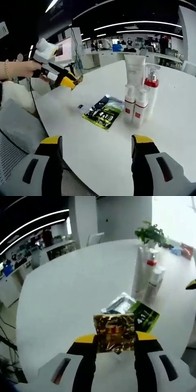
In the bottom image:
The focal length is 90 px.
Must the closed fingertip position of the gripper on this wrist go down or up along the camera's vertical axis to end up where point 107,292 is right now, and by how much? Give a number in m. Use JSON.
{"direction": "up", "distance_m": 0.057}

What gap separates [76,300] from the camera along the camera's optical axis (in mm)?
333

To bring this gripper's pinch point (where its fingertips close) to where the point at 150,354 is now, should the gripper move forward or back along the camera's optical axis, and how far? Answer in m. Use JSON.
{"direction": "back", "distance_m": 0.074}

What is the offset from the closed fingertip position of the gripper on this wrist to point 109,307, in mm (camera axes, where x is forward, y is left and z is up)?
(161, -22, 6)

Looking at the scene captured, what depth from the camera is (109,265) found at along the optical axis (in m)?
0.51

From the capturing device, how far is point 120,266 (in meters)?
0.48

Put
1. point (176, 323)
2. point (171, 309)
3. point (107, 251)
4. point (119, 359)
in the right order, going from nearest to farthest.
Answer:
point (119, 359) < point (176, 323) < point (171, 309) < point (107, 251)

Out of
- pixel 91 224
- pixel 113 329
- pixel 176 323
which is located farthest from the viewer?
pixel 91 224

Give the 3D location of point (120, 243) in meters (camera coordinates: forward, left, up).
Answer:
(0.990, -0.276, 0.682)

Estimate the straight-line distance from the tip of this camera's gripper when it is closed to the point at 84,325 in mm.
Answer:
149

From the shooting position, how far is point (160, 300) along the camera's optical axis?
26.6 cm

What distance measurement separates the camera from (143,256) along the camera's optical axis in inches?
7.63

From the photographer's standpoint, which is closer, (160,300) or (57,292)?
(160,300)

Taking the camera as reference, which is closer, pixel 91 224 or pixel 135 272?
pixel 135 272

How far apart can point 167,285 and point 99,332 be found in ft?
1.31

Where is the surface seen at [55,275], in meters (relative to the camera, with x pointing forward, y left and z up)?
(0.523, 0.289, 0.119)

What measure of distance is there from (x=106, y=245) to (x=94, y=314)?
916 millimetres

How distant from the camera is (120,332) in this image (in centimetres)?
10.9

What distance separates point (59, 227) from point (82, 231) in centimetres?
267.0

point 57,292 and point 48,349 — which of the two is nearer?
point 48,349

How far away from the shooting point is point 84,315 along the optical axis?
0.919ft

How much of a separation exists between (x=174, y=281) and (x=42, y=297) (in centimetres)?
70.1

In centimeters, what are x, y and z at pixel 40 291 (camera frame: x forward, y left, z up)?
(42.5, 34.0, 1.5)

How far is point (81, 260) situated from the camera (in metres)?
0.63

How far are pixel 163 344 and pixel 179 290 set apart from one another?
0.29 meters

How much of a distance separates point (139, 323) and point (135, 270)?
15.6 centimetres

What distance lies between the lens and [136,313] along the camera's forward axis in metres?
0.25
